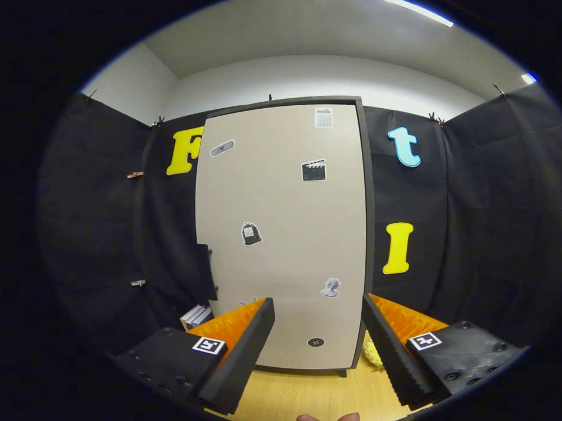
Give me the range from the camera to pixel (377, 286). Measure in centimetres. Depth: 84.4 cm.
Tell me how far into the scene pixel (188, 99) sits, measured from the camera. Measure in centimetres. Around 115.1 cm.
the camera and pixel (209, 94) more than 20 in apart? yes
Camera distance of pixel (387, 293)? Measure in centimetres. Roughly 82.9 cm from the viewpoint.
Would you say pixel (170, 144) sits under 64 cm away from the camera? no
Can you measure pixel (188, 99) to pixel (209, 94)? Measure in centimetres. I get 20.9 cm.
